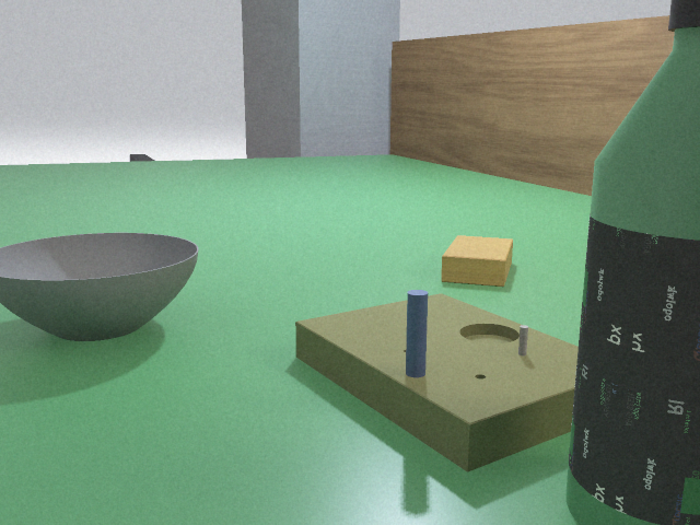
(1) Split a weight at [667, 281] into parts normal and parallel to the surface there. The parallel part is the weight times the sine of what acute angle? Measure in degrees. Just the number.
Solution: 90
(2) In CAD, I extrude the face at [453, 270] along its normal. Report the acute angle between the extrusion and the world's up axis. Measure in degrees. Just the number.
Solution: 90
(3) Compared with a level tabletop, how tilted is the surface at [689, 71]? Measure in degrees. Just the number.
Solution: 60
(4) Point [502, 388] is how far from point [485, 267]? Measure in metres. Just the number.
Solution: 0.244
